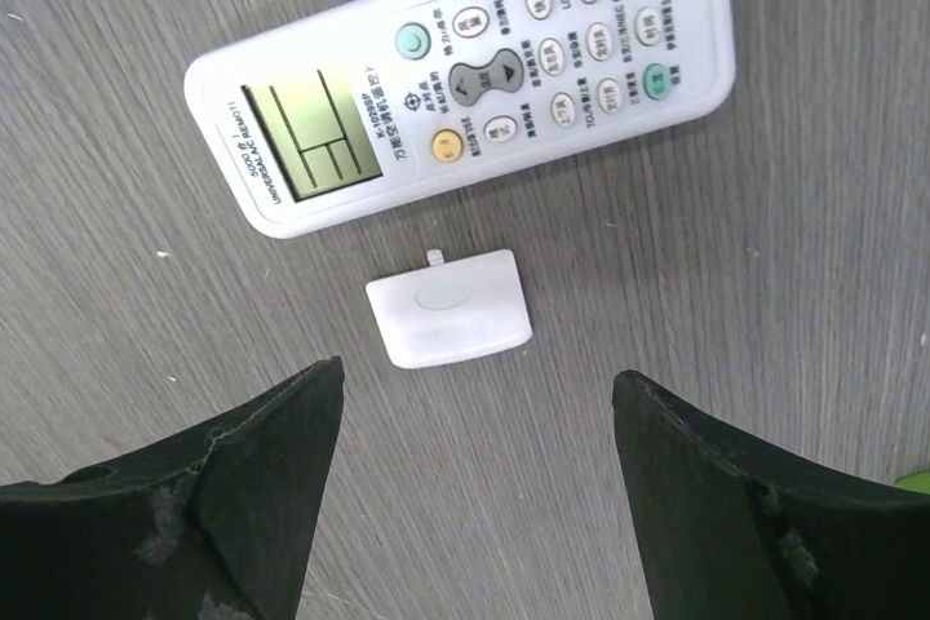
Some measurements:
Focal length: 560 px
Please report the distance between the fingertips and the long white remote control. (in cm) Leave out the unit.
7.2
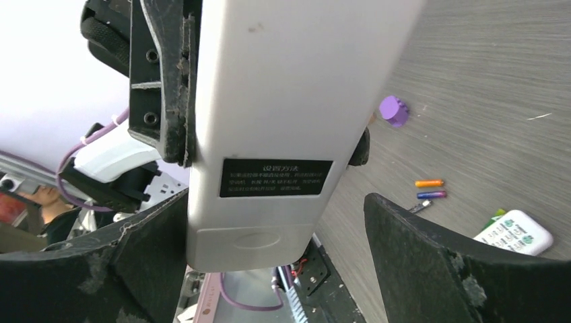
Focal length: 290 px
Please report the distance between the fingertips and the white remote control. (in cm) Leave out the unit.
31.8
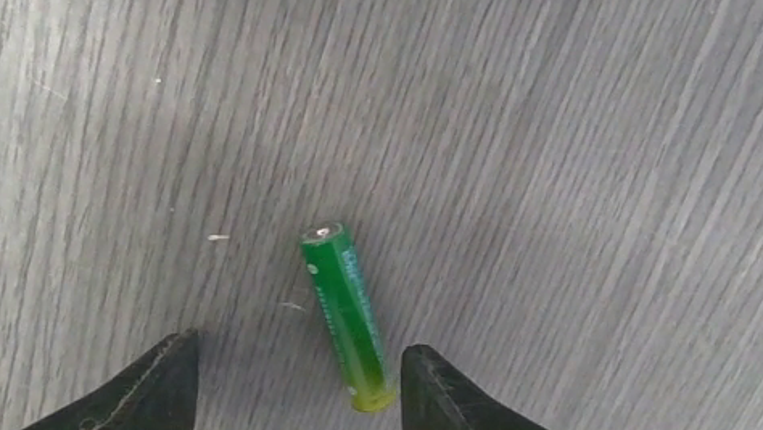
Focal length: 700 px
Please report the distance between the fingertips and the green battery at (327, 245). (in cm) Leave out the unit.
2.5
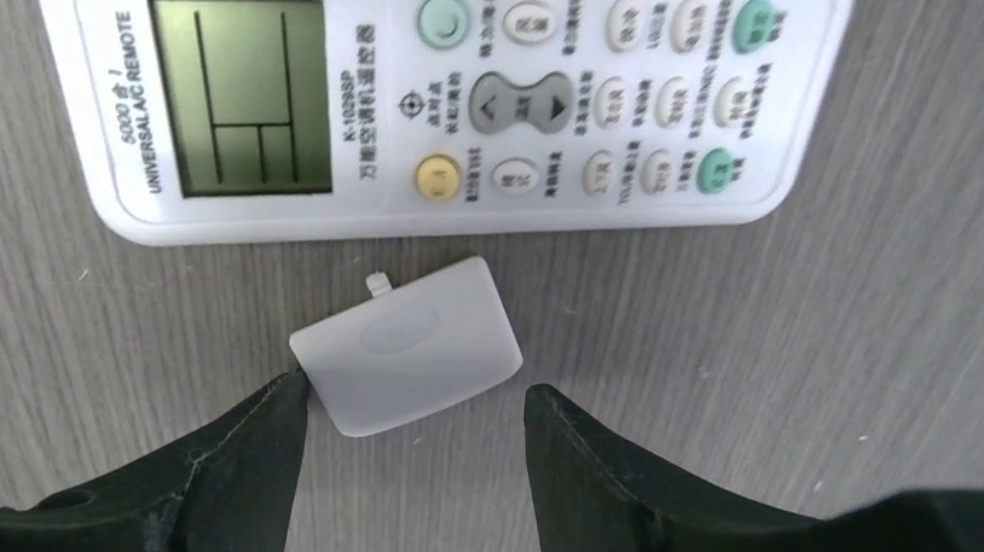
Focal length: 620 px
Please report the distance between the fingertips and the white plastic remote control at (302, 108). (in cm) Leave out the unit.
7.3
